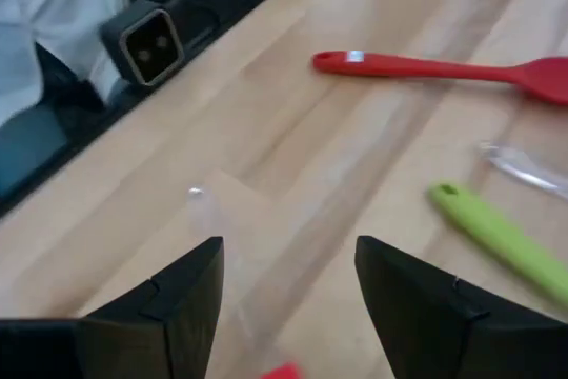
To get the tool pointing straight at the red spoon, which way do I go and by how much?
Right 18.5 centimeters, up 4.7 centimeters.

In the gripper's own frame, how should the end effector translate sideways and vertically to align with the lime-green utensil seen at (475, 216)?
Right 10.9 centimeters, down 2.2 centimeters.

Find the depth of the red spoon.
22.0 centimeters.

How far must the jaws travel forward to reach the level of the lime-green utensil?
7.1 centimeters.

